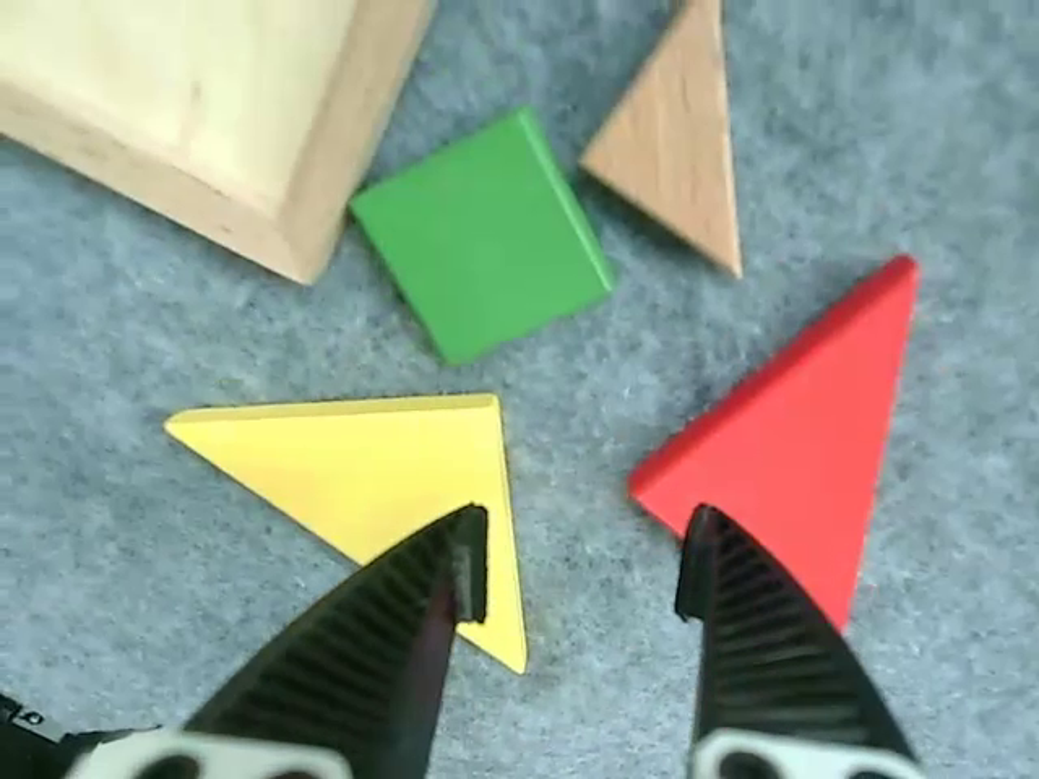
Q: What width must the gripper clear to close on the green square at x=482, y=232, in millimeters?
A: 35 millimeters
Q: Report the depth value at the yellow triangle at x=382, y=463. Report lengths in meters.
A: 0.149 meters
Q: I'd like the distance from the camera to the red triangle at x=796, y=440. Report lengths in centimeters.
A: 14.4 centimeters
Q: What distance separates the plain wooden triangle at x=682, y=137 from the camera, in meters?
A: 0.117 meters
